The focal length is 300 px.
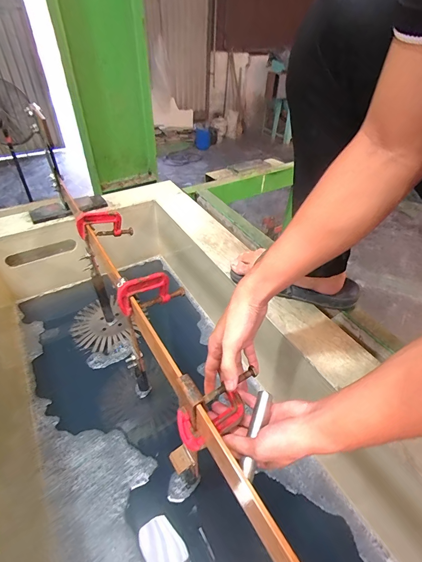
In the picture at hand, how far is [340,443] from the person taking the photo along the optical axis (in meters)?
0.31

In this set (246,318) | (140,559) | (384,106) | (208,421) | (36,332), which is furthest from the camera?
(36,332)

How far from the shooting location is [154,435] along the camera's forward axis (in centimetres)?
68.3

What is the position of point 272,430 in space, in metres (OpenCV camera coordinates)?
(0.072, 0.176, 0.353)

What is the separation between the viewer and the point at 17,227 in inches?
31.46

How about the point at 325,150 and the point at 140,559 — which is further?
the point at 140,559

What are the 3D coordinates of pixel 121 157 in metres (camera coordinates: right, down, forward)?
(-0.362, -0.499, 1.216)

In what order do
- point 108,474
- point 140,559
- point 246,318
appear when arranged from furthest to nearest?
point 108,474 > point 140,559 > point 246,318

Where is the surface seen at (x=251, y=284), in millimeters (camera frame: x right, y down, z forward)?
(51, 5, 382)

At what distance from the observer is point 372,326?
0.58 m

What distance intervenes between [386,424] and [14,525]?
2.121 ft

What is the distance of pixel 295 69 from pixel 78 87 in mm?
924

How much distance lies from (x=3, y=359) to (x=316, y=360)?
76.6 centimetres

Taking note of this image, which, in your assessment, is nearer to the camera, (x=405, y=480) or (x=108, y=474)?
(x=405, y=480)

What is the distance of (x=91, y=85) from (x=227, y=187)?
1.917 ft

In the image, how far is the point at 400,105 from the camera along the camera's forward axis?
0.25 meters

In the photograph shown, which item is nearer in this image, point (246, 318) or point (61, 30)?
point (246, 318)

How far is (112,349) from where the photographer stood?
790 millimetres

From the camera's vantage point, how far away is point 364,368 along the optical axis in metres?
0.51

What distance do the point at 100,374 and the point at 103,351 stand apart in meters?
0.07

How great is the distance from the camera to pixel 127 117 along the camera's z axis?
1192 millimetres

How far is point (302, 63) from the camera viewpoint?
1.122ft

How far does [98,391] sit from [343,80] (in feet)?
2.44
